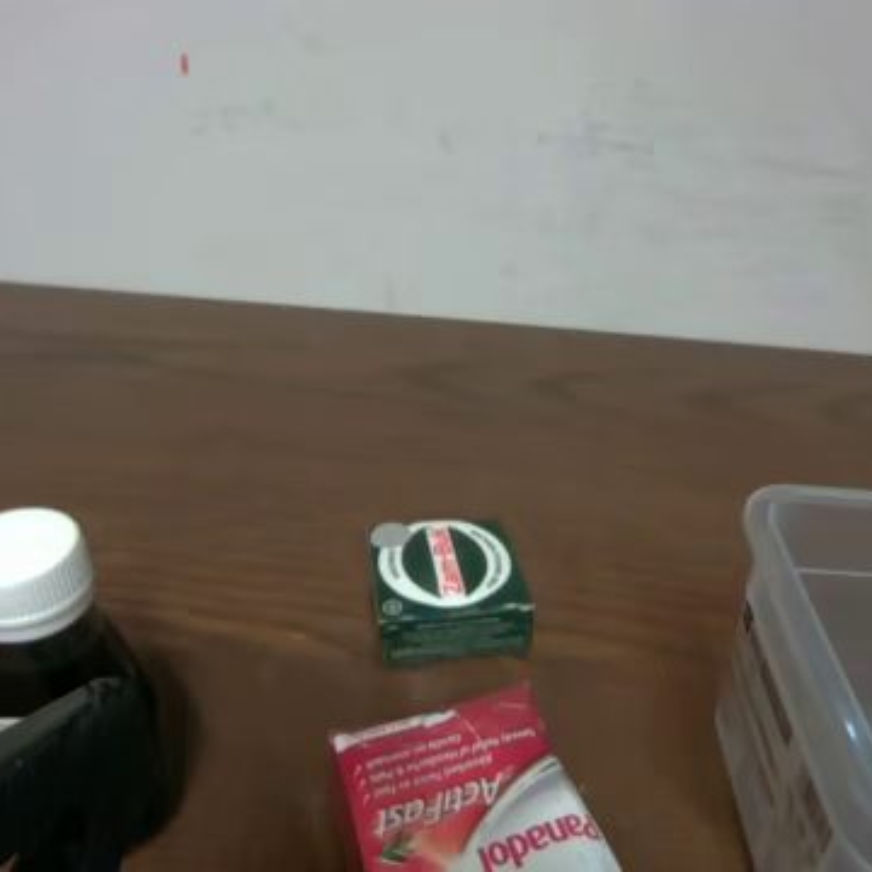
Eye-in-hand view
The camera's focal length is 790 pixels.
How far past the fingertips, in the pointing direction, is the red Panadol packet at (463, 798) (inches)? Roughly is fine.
4 in
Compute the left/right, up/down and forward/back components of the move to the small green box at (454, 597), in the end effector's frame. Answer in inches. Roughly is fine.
left: 1 in, then down: 5 in, then forward: 7 in
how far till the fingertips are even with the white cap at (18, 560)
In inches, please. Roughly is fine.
4 in
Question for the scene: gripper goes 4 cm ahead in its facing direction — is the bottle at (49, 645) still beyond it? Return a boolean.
true
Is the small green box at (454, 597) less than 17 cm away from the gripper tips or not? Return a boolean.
false
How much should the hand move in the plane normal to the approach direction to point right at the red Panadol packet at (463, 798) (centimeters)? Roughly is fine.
left: 1 cm, then down: 13 cm
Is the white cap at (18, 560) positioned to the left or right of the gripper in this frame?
left
